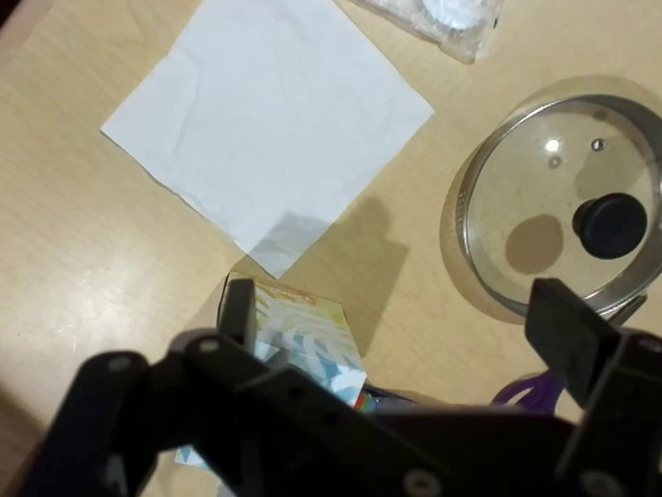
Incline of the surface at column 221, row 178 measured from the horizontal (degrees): 0
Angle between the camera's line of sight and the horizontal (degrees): 72
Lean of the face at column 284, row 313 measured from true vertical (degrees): 1
